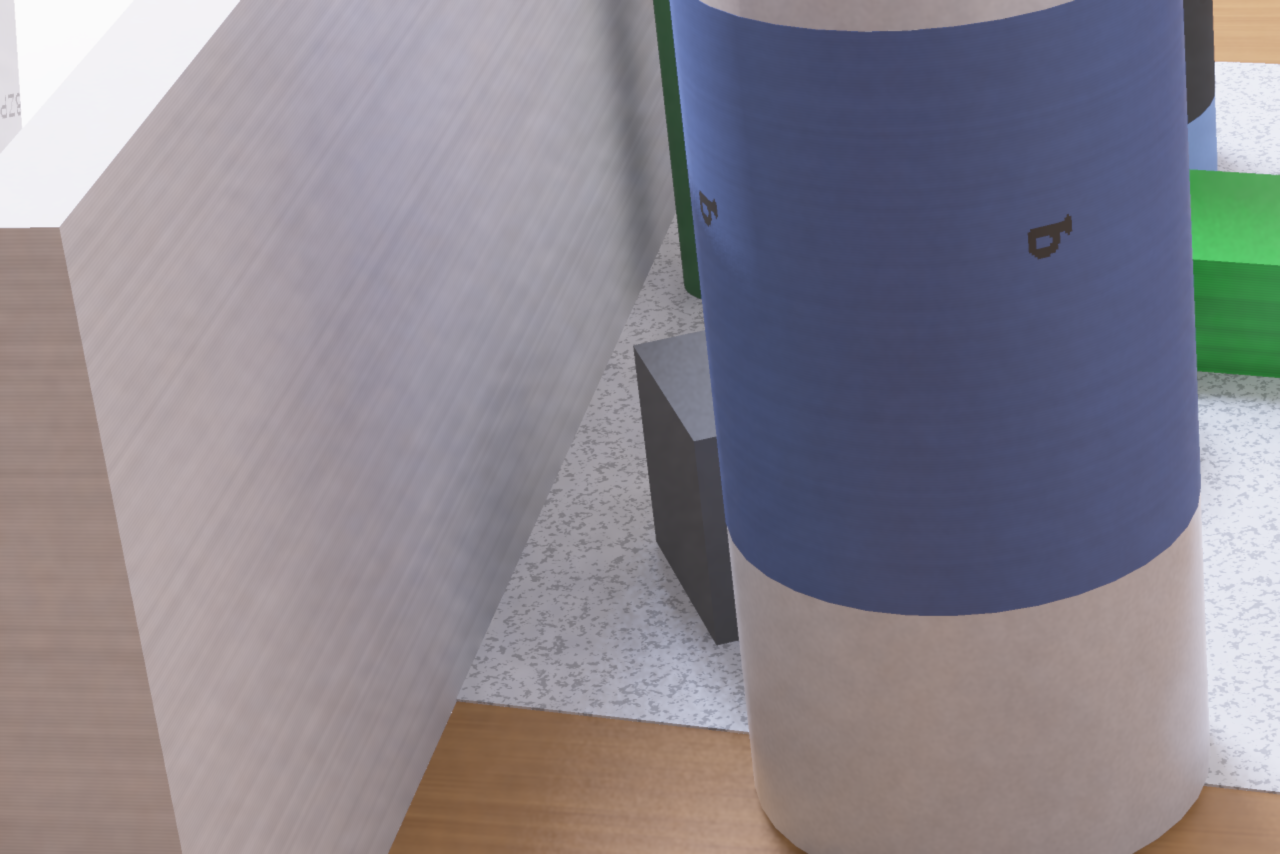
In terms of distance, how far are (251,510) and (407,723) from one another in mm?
70

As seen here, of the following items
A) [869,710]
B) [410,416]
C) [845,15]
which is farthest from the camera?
[410,416]

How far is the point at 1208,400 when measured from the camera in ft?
1.826

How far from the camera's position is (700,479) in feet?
1.623

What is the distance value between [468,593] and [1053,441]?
116 mm

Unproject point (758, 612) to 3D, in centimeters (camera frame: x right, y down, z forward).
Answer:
(1.5, 2.3, 44.8)

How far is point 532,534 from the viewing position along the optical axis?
1.776 ft

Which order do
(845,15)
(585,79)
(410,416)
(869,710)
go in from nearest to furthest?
(845,15) < (869,710) < (410,416) < (585,79)

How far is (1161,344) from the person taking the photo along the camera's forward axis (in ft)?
1.397

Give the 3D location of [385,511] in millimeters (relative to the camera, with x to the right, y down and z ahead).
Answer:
(-33, 11, 469)

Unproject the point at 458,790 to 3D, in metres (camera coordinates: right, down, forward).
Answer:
(-0.024, 0.049, 0.481)

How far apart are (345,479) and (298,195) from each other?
0.129 ft

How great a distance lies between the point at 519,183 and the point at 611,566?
0.193 feet

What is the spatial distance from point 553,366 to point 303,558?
125mm

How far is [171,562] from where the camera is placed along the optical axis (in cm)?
39.1

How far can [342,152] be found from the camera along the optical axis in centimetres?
45.0

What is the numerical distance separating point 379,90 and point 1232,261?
0.507 ft

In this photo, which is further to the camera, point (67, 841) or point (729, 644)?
point (729, 644)

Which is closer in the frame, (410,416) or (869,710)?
(869,710)

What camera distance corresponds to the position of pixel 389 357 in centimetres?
47.0

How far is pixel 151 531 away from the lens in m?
0.385

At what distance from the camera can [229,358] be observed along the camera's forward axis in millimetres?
409
